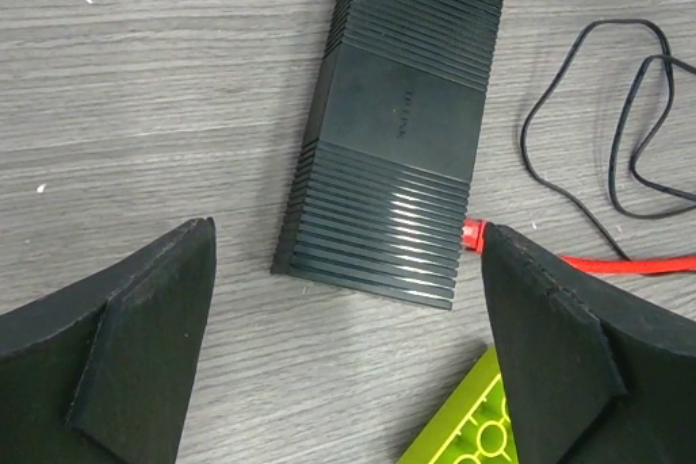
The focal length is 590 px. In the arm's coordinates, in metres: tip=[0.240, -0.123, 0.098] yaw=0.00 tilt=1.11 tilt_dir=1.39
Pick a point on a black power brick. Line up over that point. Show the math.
Black power brick: at (383, 175)
Spot straight below the gripper: (291, 248)
Error right in the image ≈ 0.033 m
Error up in the image ≈ 0.028 m
Image right, in the arm's axes = (cos(yaw), sin(yaw)) = (cos(0.00), sin(0.00)) = (1.000, 0.000)
Image up, in the arm's axes = (-sin(yaw), cos(yaw)) = (0.000, 1.000)
Move = error right × image right + error up × image up = 0.033 × (1.000, 0.000) + 0.028 × (0.000, 1.000) = (0.033, 0.028) m
New position = tip + move = (0.240, -0.123) + (0.033, 0.028) = (0.273, -0.095) m
Length of the move = √(0.033² + 0.028²) = 0.043 m
Lined up already (within 0.02 m)? 0.043 ≥ 0.02, so no
